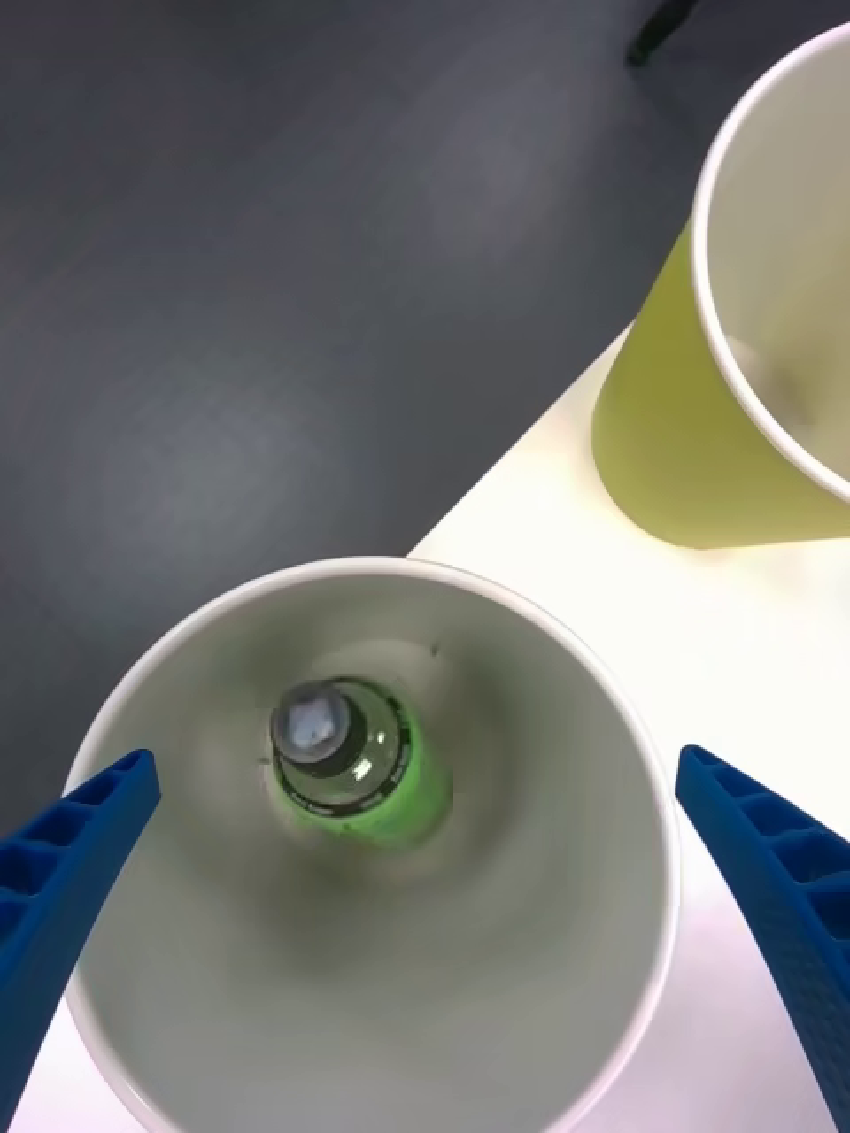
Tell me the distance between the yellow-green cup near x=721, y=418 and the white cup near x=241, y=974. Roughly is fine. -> Between the yellow-green cup near x=721, y=418 and the white cup near x=241, y=974, the distance is 303 mm.
